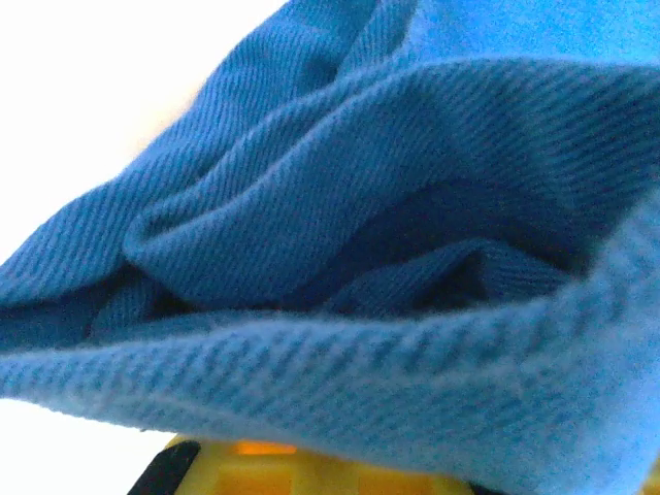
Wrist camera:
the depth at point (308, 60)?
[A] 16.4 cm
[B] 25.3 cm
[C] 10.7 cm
C
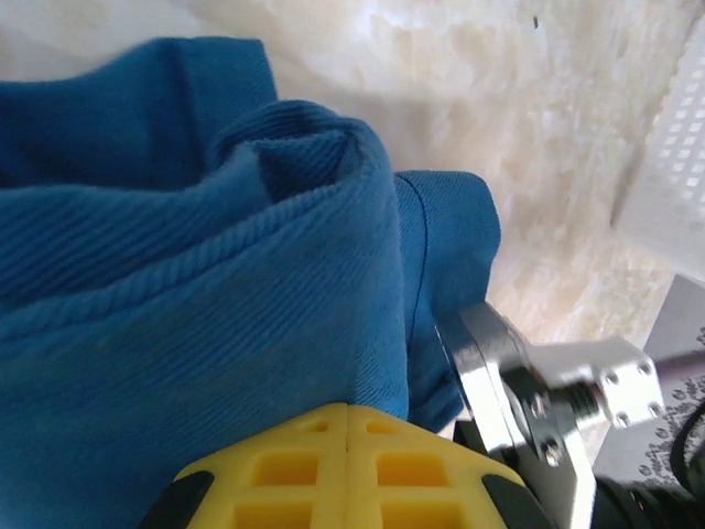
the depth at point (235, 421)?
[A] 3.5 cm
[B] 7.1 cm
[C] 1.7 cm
B
